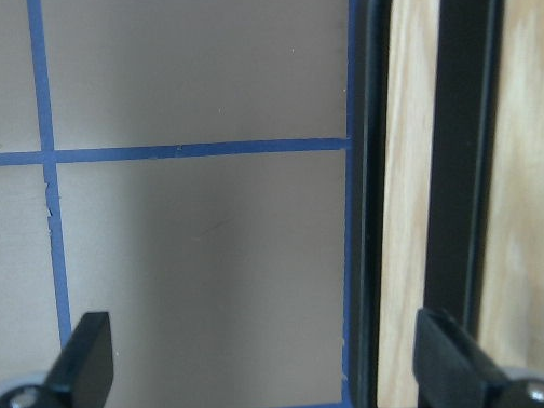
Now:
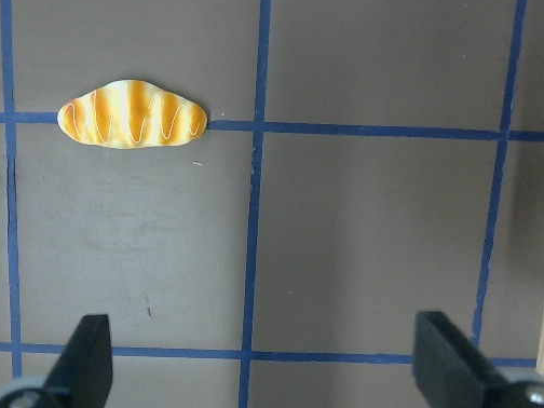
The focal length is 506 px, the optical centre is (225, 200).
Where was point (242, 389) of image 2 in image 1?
out of view
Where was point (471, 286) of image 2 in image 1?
[335, 321]
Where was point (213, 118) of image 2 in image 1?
out of view
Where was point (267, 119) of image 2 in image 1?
[57, 147]
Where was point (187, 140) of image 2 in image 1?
out of view
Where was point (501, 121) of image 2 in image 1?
[346, 125]
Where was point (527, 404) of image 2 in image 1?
on the gripper
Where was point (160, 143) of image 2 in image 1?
out of view
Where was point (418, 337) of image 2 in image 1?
on the gripper
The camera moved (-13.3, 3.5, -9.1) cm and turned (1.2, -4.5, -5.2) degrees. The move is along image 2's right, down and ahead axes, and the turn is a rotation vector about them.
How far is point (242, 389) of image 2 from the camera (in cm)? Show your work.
Same point in image 1: out of view, so can't triangulate
Depth ≈ 53.5 cm
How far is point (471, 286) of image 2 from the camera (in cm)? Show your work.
Same point in image 1: (335, 321)
Lens distortion: small
Corrected for the turn = (335, 321) rotated by (-1.2, 4.5, 5.2) degrees = (366, 346)
Parallax in x = 366 - 471 = -105 px
Pixels from centre = 366 - 225 = 141 px
Depth = (focal length · move right - pixels from centre · move ahead) / parallax = (506 · (-13.3) - 141 · (-9.1)) / (-105) = (-6729.8 - (-1283.1)) / (-105) = -5446.7 / (-105) = 51.9 cm
